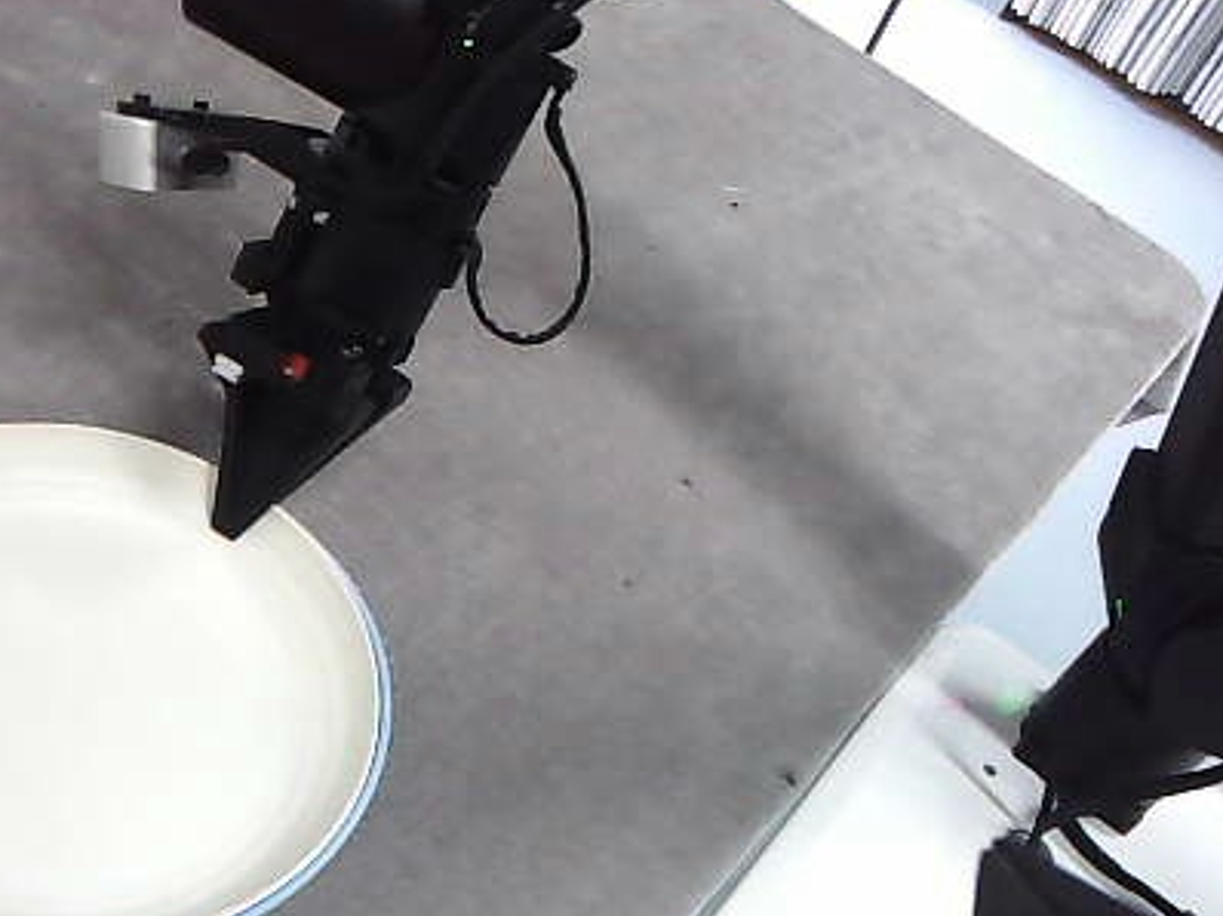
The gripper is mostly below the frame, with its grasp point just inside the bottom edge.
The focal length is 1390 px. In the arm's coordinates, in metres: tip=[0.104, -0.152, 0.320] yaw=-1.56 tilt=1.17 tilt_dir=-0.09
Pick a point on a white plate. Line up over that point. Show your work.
White plate: at (44, 690)
Spot straight below the gripper: below the image
Error right in the image: about -0.078 m
Error up in the image: about 0.241 m
Image right, in the arm's axes = (cos(yaw), sin(yaw)) = (cos(-1.56), sin(-1.56)) = (0.011, -1.000)
Image up, in the arm's axes = (-sin(yaw), cos(yaw)) = (1.000, 0.011)
Move = error right * image right + error up * image up = -0.078 * (0.011, -1.000) + 0.241 * (1.000, 0.011) = (0.240, 0.081) m
Goal = tip + move = (0.104, -0.152) + (0.240, 0.081) = (0.344, -0.071) m
Length of the move = sqrt(0.240^2 + 0.081^2) = 0.253 m
Lined up already (within 0.02 m)? 0.253 >= 0.02, so no
